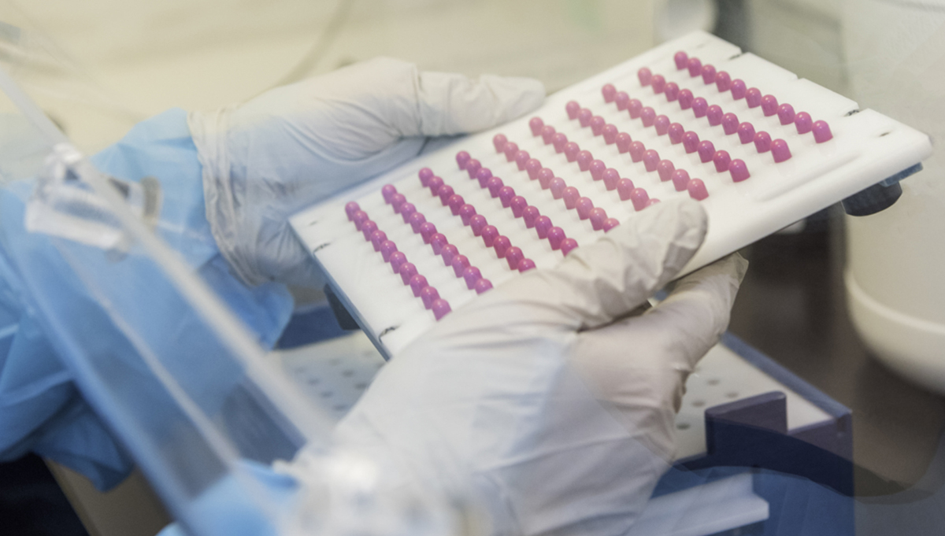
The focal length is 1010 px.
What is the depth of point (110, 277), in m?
0.319
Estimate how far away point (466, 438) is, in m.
0.276
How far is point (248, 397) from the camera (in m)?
0.272
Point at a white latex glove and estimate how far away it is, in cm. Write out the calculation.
Pixel: (330, 149)
Edge pixels: (208, 205), (537, 81)
Size in pixels = √((537 − 208)² + (205 − 81)²) = 352 px
True size ≈ 15.5 cm
Depth = focal length × true size ÷ size in pixels = 1010 × 15.5 ÷ 352 = 44.5 cm
